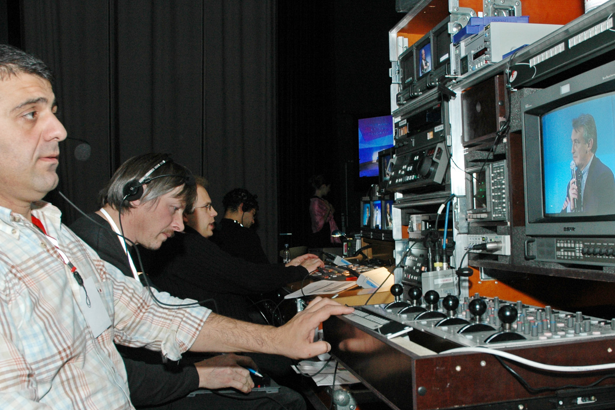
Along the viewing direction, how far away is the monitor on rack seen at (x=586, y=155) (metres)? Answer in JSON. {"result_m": 1.49}
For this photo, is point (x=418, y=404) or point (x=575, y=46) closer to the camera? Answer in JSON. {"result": "point (x=418, y=404)"}
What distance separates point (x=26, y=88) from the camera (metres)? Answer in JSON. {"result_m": 1.37}
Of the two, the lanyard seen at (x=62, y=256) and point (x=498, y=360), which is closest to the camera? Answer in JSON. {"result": "point (x=498, y=360)"}
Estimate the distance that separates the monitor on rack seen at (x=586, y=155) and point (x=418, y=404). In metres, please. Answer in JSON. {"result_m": 0.70}
